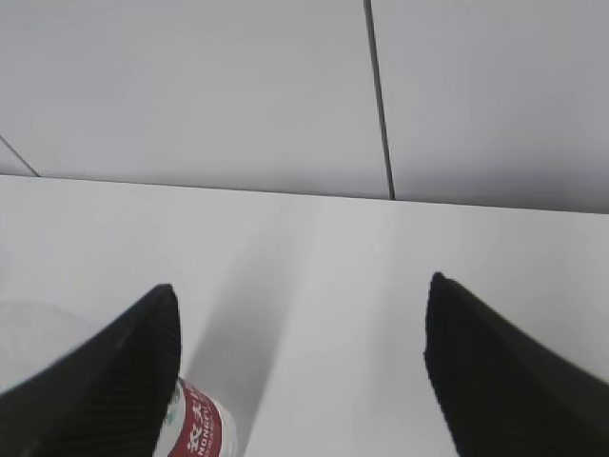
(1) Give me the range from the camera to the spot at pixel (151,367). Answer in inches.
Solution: 3.9 in
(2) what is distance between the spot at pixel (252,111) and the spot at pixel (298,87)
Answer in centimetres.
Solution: 5.2 cm
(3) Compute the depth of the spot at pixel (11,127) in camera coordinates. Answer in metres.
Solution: 0.478 m
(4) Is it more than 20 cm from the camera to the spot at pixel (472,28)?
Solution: Yes
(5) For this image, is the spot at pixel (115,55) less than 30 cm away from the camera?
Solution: No
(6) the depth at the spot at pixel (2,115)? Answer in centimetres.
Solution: 46.4 cm
